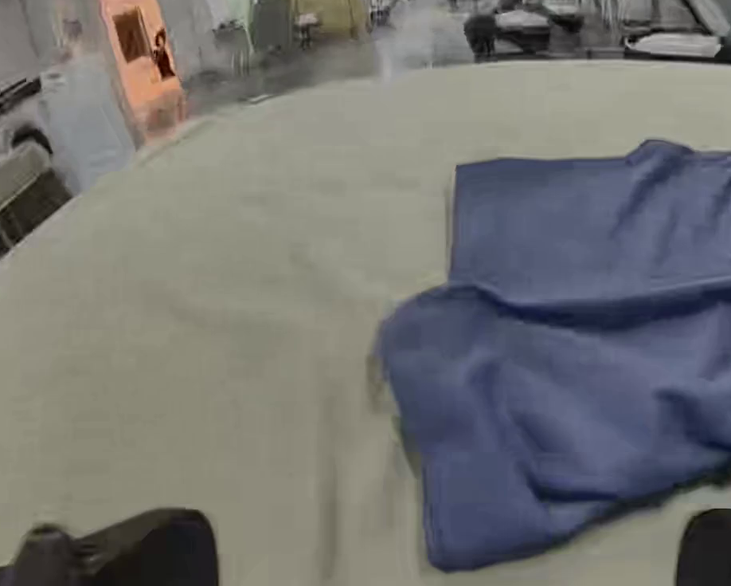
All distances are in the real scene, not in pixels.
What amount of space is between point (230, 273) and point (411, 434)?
229mm

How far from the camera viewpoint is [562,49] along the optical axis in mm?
3230

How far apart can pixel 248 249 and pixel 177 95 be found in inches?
269.21

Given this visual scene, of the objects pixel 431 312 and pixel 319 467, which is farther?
pixel 431 312

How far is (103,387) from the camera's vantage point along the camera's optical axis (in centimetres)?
28.8

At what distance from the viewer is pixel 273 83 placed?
4723 mm

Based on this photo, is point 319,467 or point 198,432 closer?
point 319,467

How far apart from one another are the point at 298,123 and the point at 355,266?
1.631 feet

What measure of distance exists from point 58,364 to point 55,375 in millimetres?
14

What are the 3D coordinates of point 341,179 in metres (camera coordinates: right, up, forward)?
(-0.028, 0.119, 0.473)

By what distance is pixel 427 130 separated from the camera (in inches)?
21.86

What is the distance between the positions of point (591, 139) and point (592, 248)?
9.48 inches

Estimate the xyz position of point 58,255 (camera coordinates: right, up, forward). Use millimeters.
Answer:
(-434, 52, 550)

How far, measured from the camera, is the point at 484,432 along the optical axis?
17.9cm

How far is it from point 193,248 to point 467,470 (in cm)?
34.9

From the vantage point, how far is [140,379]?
11.15 inches

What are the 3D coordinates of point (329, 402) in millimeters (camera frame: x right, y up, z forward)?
(-19, -56, 228)

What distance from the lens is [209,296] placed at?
34.4 cm

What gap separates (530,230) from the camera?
0.30 m

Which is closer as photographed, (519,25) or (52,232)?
(52,232)

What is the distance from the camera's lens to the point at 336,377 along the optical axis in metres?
0.24

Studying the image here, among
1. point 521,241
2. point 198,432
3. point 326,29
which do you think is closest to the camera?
point 198,432

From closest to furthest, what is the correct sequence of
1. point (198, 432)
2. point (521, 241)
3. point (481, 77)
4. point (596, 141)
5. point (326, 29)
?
point (198, 432) → point (521, 241) → point (596, 141) → point (481, 77) → point (326, 29)
